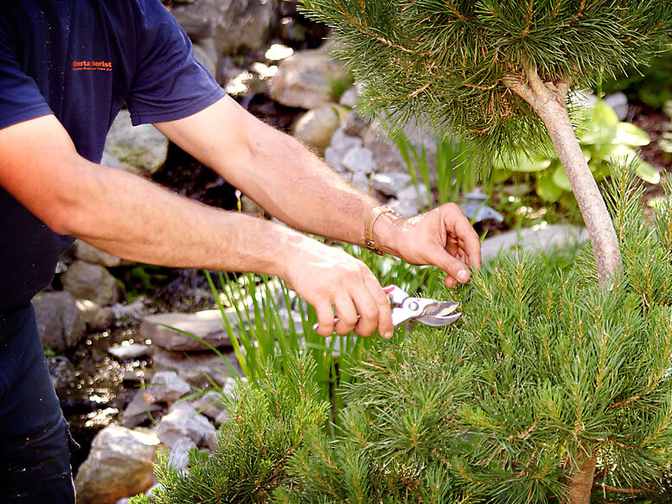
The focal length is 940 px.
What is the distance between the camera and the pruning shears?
around 110.1 centimetres
